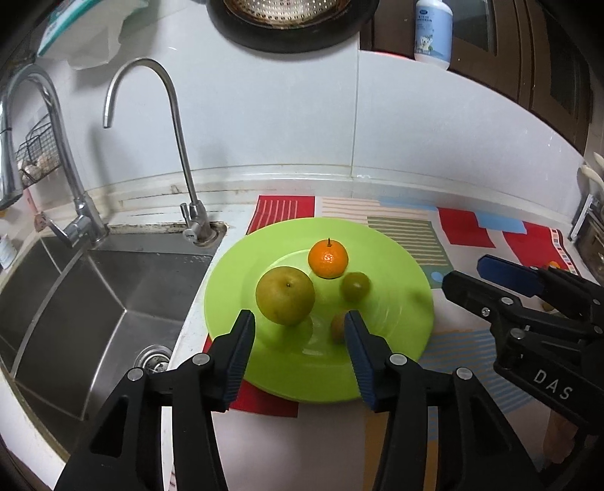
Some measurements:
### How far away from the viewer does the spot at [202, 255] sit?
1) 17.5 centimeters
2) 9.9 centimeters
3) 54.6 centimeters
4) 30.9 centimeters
4)

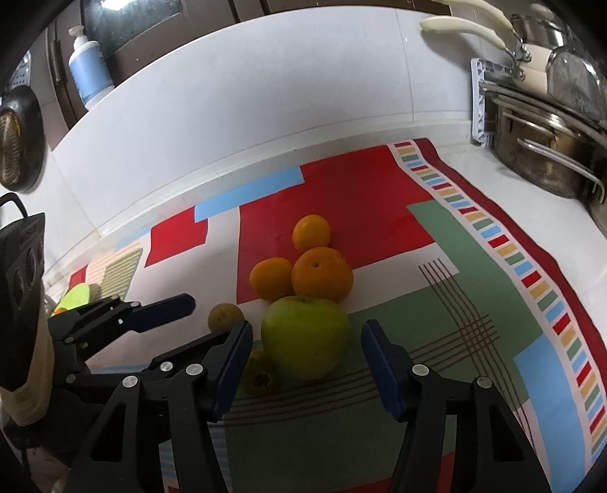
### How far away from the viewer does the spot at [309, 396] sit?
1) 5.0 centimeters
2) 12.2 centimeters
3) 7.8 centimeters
2)

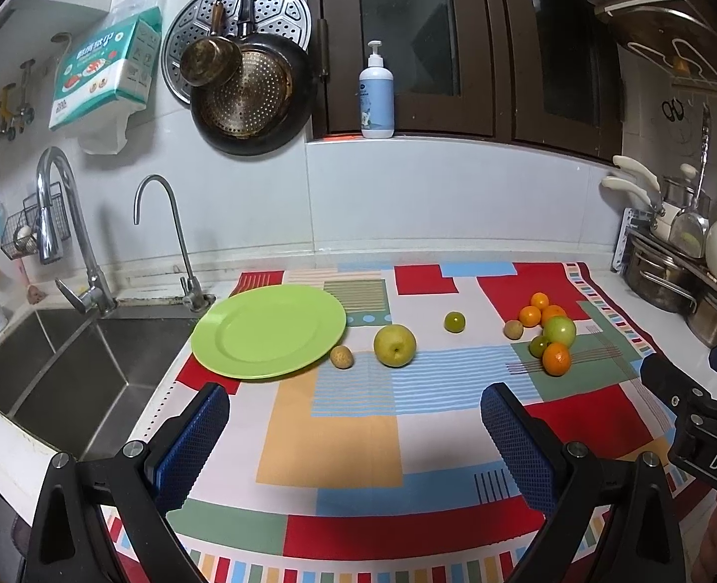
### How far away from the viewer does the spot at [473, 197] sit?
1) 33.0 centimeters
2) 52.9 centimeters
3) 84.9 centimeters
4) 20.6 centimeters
2)

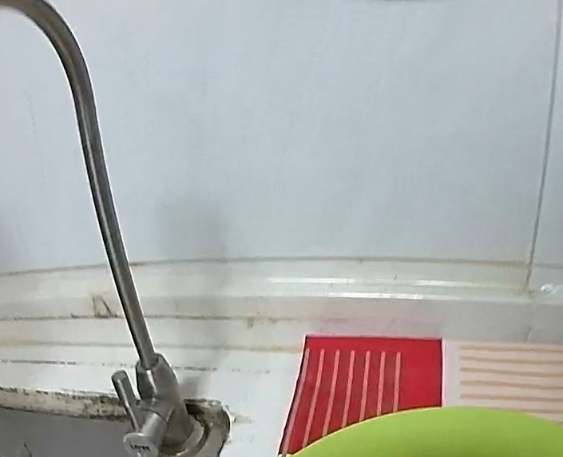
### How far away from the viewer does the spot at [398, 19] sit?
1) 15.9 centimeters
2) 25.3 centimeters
2)

